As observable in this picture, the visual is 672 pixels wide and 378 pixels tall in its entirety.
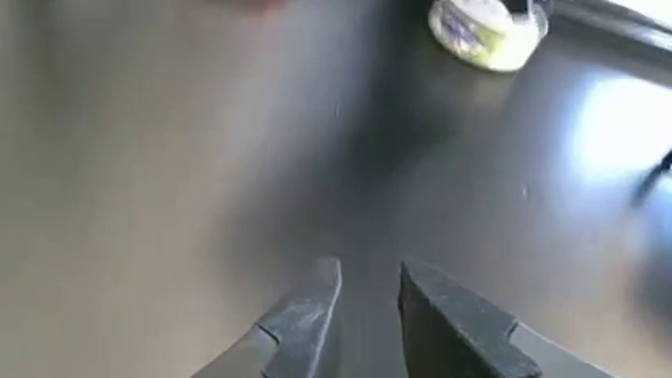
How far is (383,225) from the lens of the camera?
25.8cm

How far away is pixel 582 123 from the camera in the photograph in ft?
1.25

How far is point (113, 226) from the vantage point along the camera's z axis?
0.21m

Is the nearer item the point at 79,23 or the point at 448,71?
the point at 79,23

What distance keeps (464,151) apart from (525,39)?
0.12m

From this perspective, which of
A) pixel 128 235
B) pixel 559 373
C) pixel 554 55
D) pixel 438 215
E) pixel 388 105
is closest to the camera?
pixel 559 373

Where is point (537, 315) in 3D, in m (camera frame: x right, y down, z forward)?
(0.095, 0.060, 0.248)

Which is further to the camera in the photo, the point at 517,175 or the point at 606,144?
the point at 606,144

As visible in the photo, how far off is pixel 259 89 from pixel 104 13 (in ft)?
0.34

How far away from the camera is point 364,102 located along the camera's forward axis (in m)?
0.32

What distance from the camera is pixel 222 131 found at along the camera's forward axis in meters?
0.27

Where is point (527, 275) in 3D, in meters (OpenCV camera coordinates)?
(0.096, 0.043, 0.265)

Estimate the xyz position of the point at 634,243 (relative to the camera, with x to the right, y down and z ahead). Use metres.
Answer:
(0.174, 0.032, 0.308)

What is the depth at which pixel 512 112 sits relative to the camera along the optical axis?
36.5 cm

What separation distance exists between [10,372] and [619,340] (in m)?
0.26

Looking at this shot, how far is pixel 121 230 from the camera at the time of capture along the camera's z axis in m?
0.21

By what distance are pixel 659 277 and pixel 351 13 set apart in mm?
267

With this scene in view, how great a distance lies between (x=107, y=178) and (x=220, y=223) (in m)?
0.05

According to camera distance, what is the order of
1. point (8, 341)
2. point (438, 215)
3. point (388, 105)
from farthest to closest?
1. point (388, 105)
2. point (438, 215)
3. point (8, 341)

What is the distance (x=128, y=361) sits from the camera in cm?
18.0

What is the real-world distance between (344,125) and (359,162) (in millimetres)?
29

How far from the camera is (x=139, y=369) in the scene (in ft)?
0.59

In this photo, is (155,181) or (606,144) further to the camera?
(606,144)
